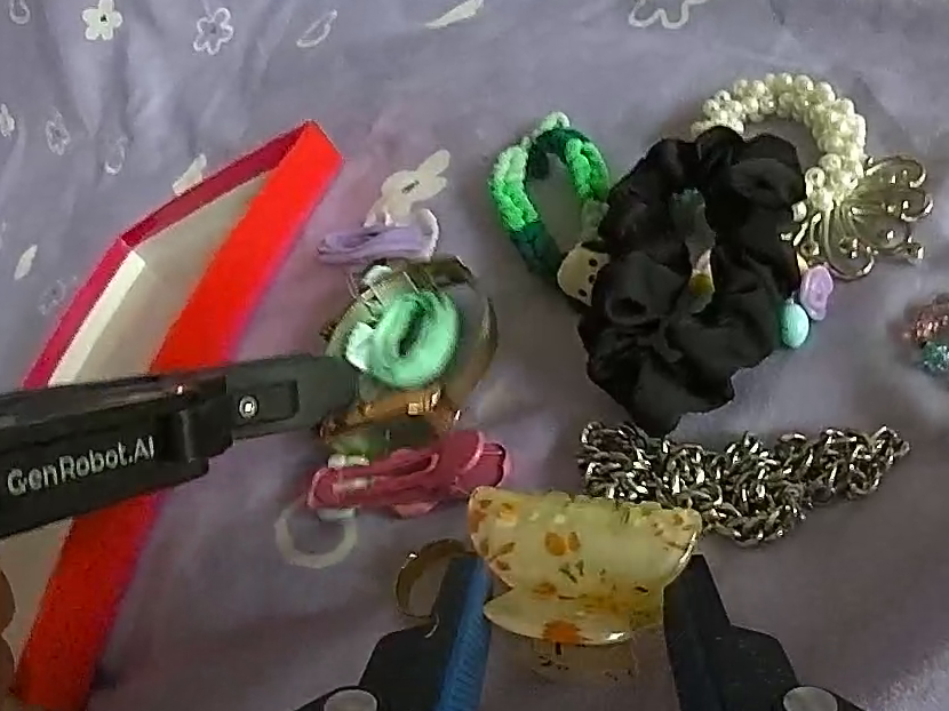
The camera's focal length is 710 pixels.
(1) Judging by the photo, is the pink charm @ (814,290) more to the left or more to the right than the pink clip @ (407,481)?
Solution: right
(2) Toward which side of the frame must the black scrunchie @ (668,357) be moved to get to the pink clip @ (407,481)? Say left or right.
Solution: left
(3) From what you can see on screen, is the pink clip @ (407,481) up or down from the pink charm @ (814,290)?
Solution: down
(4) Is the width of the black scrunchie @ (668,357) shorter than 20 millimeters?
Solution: No
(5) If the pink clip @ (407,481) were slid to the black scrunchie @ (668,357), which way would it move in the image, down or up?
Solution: up
